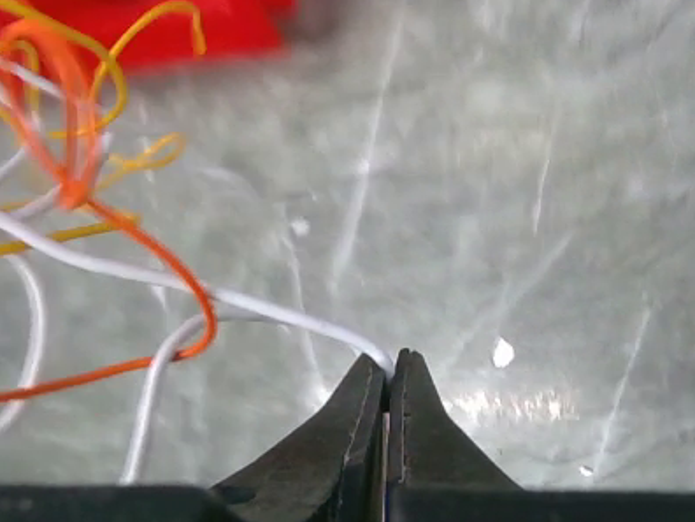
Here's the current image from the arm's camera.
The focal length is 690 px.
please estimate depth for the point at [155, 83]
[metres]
Close to 0.348 metres.
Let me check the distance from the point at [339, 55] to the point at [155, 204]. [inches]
I'd say 4.8 inches.
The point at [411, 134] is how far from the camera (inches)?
The depth is 11.2 inches.
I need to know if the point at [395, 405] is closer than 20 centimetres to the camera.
yes
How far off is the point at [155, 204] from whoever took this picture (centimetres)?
It's 35.2 centimetres away.
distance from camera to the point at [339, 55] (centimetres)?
Looks like 29.9 centimetres.
